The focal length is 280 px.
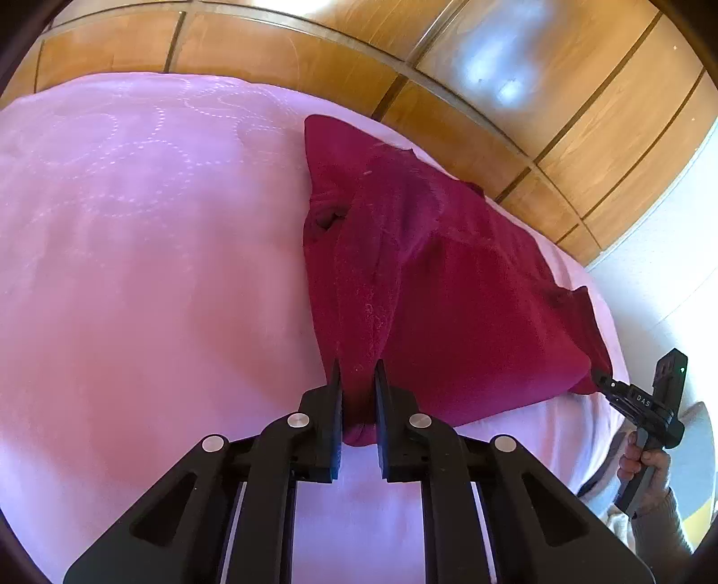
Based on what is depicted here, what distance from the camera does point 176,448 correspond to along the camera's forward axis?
0.085m

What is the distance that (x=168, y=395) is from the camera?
3.75 inches

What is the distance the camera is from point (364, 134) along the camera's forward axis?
0.283 metres

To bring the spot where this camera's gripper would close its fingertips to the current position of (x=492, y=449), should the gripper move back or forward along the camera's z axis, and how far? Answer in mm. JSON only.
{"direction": "back", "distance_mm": 67}

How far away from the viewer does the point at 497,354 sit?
18.0 cm

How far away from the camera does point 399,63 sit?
0.340 meters

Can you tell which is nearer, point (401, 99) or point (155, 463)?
point (155, 463)

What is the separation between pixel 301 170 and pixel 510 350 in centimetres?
23.5

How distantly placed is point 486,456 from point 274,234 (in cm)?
17.2

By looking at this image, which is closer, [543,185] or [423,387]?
[423,387]

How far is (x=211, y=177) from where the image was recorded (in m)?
0.176

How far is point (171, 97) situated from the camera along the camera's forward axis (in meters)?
0.208

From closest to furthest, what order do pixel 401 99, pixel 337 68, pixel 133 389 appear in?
pixel 133 389 < pixel 337 68 < pixel 401 99

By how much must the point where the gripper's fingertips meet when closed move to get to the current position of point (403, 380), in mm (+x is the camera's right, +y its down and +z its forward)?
(23, 10, 21)

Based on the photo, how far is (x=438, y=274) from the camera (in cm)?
20.2

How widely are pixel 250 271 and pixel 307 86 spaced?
1.311ft

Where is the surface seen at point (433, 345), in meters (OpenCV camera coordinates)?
(0.044, 0.028, 0.170)

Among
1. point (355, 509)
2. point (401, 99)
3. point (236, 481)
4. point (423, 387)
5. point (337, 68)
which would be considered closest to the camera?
point (236, 481)

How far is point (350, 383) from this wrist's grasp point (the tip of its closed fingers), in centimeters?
1.9

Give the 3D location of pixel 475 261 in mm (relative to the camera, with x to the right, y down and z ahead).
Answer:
(97, -34, 227)

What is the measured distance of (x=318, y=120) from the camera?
0.262 metres

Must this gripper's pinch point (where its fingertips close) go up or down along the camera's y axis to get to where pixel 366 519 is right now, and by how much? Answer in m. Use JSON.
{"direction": "down", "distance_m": 0.073}

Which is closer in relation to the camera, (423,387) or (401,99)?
(423,387)

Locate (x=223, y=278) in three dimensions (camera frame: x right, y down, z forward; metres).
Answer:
(-0.078, -0.013, 0.142)

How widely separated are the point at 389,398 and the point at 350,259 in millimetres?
81

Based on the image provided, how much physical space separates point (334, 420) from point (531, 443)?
0.218m
